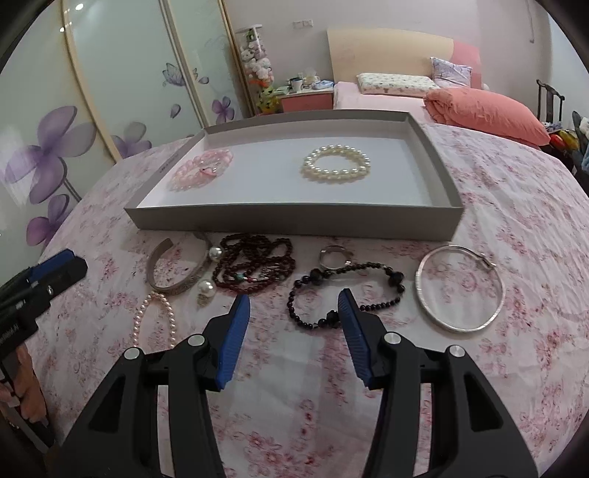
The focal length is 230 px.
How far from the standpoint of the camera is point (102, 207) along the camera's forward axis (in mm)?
313

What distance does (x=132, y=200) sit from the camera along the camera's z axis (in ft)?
0.712

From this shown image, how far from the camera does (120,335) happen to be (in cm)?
13.8

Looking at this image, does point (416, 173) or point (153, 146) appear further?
point (153, 146)

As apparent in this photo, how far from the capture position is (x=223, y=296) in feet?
0.498

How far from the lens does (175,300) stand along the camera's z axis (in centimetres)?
15.5

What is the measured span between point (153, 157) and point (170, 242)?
0.339m

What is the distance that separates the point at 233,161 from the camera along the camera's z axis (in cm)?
28.4

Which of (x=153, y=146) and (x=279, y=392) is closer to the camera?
(x=279, y=392)

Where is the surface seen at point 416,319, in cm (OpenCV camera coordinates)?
(7.3, 4.9, 11.6)

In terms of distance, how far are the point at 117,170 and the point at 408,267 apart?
0.655 m

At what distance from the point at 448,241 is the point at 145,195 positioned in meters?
0.323

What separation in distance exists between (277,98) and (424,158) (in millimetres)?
1936

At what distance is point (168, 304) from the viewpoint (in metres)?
0.149

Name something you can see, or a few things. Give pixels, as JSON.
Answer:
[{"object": "black bead bracelet", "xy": [333, 318]}]

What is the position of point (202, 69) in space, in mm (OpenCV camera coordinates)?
(-683, -1259, 1241)

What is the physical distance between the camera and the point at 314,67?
1662 mm

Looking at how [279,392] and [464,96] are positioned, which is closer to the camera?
[279,392]
